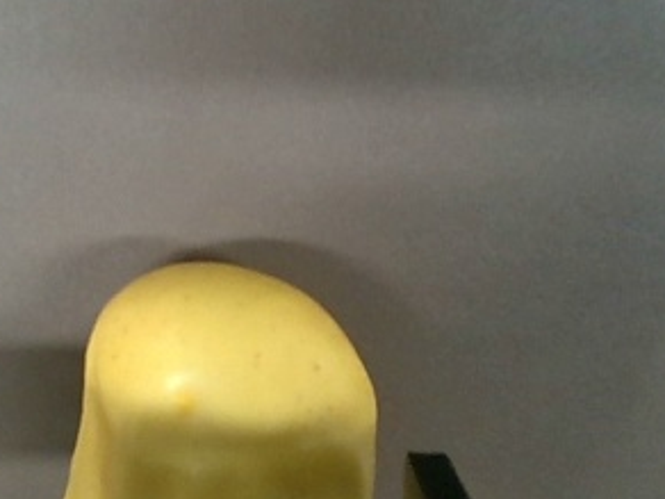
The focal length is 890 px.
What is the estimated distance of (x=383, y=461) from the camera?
18.8 centimetres

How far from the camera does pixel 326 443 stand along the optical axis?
0.151m

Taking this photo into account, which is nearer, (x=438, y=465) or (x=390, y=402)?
(x=438, y=465)

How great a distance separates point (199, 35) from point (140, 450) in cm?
7.1

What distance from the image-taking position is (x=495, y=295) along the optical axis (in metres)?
0.175

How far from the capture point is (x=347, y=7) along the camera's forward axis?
0.152 metres

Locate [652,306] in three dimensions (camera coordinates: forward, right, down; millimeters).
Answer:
(178, 61, 11)

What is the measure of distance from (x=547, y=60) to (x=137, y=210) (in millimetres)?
79

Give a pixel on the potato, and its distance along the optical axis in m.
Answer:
[217, 484], 0.145 m

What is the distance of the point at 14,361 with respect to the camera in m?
0.170

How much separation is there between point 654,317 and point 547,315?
2.1 cm

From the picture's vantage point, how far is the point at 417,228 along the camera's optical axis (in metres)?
0.169

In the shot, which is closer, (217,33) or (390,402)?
(217,33)

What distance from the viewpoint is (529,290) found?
175 millimetres

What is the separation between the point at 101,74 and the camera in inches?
5.98

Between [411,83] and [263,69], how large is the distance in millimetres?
26

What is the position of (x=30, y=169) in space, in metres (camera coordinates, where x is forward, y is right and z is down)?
(0.157, -0.055, -0.015)
